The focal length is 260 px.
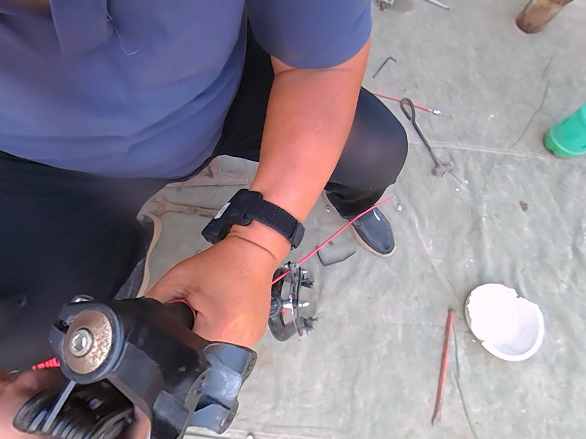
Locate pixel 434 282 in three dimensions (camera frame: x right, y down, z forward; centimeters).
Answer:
(39.6, 17.6, 71.5)

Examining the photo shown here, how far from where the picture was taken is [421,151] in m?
0.839

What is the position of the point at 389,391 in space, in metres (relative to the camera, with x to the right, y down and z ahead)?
(0.242, 0.429, 0.638)

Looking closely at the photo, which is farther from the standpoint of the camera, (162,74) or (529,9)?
(529,9)

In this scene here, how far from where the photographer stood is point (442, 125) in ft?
2.895

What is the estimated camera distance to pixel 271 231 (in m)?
0.230

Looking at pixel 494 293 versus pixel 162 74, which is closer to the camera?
pixel 162 74

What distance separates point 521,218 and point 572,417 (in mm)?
500

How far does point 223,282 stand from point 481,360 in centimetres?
77.2

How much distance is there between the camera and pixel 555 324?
674 mm

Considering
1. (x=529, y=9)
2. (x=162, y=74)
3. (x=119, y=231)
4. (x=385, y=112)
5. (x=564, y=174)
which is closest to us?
(x=162, y=74)

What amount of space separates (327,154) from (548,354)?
0.841 m

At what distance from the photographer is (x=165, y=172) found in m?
0.353

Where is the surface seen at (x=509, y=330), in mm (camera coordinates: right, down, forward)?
(537, 276, 635)

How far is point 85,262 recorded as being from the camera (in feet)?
1.169

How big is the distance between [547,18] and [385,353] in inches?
51.51

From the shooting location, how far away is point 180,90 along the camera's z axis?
218 millimetres

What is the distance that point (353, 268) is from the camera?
2.399 ft

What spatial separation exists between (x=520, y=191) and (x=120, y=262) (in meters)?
1.045

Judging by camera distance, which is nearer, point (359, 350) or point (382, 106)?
point (382, 106)

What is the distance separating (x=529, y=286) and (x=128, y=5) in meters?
0.976

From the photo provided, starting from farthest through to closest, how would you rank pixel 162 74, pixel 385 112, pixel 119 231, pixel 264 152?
pixel 119 231 > pixel 385 112 > pixel 264 152 > pixel 162 74

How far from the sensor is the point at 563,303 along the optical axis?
0.685 m
